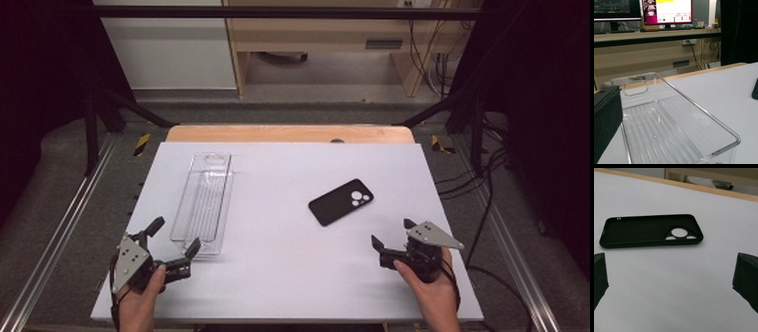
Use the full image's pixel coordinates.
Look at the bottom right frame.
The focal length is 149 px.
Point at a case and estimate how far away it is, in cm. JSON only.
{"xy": [648, 231], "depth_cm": 26.4}
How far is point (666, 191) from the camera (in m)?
0.391
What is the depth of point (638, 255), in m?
0.225
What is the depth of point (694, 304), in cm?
16.8
